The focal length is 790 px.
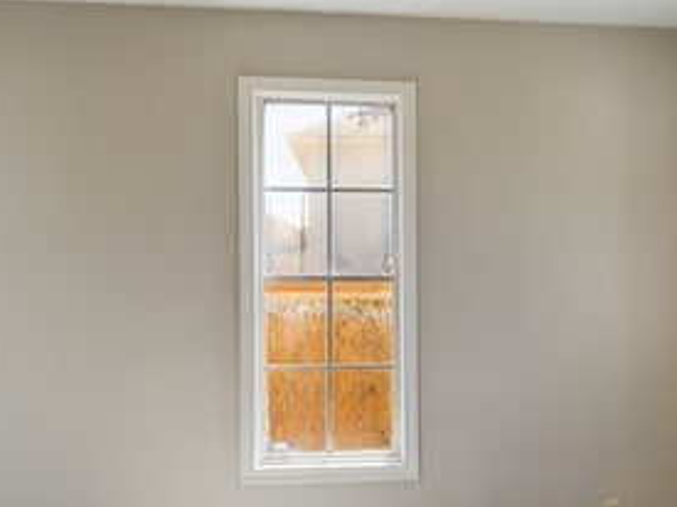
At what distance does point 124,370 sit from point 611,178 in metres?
2.23

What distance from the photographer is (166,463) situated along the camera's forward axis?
337 centimetres

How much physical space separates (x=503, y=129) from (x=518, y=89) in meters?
0.19

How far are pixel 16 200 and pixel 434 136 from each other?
1.72 m

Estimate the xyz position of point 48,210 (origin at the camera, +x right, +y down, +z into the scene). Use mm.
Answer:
(-1148, -171, 3427)

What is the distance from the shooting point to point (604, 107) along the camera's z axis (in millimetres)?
3384

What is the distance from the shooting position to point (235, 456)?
3.36 m

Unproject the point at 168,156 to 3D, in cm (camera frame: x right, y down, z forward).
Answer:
(-68, -40, 342)

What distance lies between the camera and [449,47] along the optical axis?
341 cm

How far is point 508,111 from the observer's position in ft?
11.1

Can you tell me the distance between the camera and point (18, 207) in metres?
3.43

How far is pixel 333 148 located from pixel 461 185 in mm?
581

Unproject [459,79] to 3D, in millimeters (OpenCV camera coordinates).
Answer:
(537, -754, 3402)

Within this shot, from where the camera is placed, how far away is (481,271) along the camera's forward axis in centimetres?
338

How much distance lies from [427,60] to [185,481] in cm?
204

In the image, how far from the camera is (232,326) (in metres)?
3.38

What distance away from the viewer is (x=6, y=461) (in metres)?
3.39

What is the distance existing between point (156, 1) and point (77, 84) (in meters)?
0.47
